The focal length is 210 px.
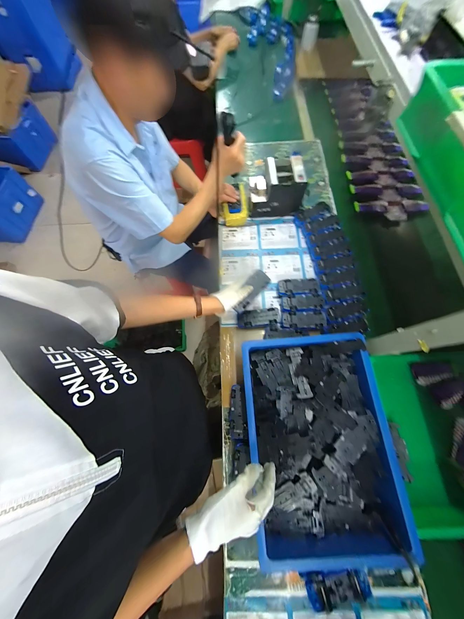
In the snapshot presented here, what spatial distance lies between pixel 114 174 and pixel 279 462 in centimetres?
80.6

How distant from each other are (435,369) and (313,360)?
0.362m

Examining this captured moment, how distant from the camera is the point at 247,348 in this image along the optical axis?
51.9 centimetres

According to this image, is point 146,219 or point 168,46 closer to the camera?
point 168,46

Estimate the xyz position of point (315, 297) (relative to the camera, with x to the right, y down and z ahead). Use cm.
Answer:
(25.7, -3.8, 63.3)

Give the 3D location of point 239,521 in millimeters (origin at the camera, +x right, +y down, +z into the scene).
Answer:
(11, 312, 303)

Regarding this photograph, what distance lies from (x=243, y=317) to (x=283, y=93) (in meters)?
1.195

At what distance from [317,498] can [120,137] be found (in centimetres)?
102.6

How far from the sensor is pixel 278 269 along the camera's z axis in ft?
2.341

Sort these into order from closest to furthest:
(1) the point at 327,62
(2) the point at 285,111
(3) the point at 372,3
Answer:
(3) the point at 372,3 → (2) the point at 285,111 → (1) the point at 327,62

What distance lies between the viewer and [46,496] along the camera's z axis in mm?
145

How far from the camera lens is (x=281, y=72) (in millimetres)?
1067

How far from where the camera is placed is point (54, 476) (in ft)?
0.498

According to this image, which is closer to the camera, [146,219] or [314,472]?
[314,472]

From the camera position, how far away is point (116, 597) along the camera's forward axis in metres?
0.201

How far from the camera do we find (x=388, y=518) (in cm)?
43.8

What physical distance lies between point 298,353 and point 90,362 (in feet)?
1.517

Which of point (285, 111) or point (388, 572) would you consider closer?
point (388, 572)

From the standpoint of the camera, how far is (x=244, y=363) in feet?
1.688

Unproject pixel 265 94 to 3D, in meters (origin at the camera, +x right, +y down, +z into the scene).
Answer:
(0.172, -1.092, 1.047)

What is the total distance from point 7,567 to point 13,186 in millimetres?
2446

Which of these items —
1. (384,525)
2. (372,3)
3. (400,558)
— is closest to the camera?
(400,558)

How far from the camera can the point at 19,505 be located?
0.137 m
